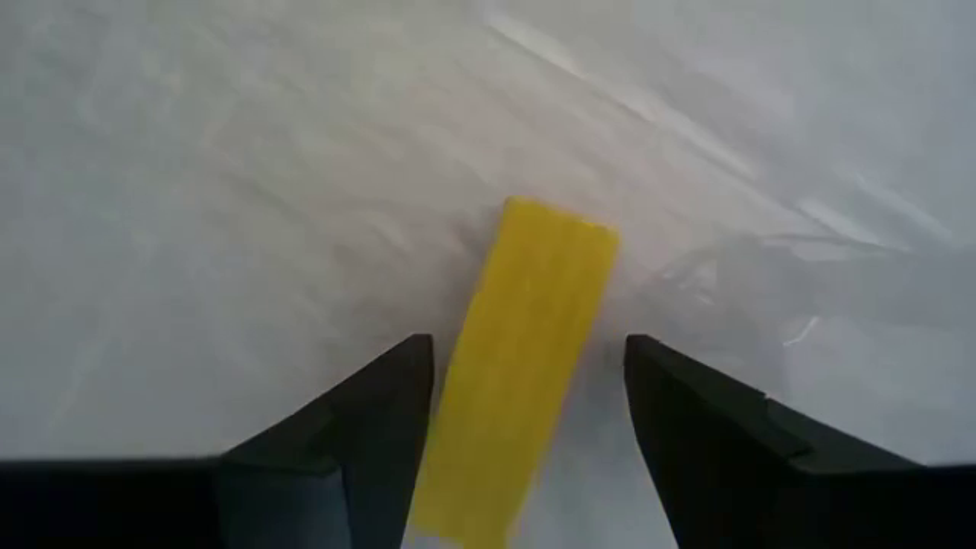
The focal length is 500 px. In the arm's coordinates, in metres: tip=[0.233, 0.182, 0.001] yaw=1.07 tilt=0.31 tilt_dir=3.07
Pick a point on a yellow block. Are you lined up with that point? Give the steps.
Yellow block: pixel (534, 307)
Where the gripper would land: (533, 359)
Offset right in the image ≈ 0.000 m
Offset up in the image ≈ 0.012 m
Image right, in the arm's axes = (cos(yaw), sin(yaw)) = (cos(1.07), sin(1.07)) = (0.480, 0.877)
Image up, in the arm's axes = (-sin(yaw), cos(yaw)) = (-0.877, 0.480)
Move = offset right × image right + offset up × image up = 0.000 × (0.480, 0.877) + 0.012 × (-0.877, 0.480) = (-0.011, 0.006) m
Target = tip + move = (0.233, 0.182) + (-0.011, 0.006) = (0.222, 0.188) m
Distance to move = √((-0.011)² + 0.006²) = 0.013 m
Lined up (within 0.02 m)? 0.013 < 0.02, so yes
